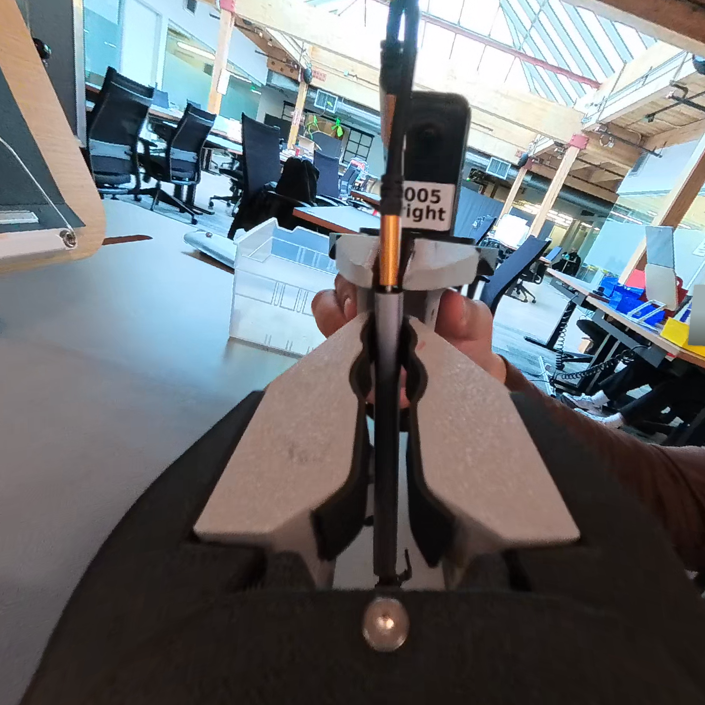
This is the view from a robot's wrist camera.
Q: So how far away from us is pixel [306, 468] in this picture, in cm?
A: 7.7
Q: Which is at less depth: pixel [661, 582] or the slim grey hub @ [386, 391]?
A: pixel [661, 582]
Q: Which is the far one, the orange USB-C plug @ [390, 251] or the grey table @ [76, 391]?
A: grey table
